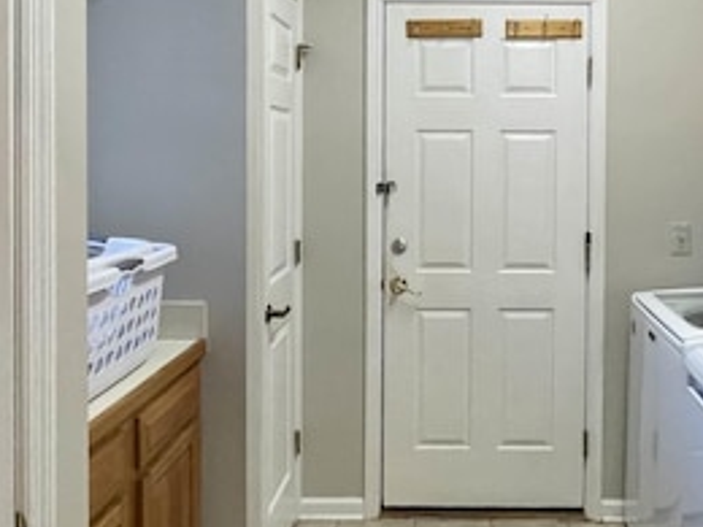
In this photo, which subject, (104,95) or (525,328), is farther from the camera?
(525,328)

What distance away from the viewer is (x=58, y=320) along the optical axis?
1114mm

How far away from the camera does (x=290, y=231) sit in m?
2.64

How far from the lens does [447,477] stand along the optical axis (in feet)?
9.51

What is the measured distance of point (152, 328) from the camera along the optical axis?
1970mm

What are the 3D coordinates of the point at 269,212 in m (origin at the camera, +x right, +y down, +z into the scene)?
(-0.25, -0.19, 2.30)

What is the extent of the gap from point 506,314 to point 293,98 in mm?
1203

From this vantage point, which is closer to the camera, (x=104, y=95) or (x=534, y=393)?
(x=104, y=95)

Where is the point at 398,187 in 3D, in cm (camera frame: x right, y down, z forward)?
(21, -32, 274)

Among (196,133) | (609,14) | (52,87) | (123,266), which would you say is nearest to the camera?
(52,87)

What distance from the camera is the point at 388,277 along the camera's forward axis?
280cm

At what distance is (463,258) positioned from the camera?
276cm

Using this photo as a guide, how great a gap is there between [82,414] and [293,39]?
1699 millimetres

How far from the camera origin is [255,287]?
7.03 feet

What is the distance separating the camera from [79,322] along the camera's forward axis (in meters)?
1.20

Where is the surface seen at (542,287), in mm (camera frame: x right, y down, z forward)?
(787, 85, 2730)

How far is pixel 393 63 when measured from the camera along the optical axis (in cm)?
266

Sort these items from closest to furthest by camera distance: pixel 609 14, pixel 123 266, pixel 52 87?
pixel 52 87 < pixel 123 266 < pixel 609 14

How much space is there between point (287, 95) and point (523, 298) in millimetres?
1223

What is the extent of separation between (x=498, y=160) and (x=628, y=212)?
0.56 metres

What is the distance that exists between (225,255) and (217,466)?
24.8 inches

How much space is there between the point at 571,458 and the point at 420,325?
0.81m
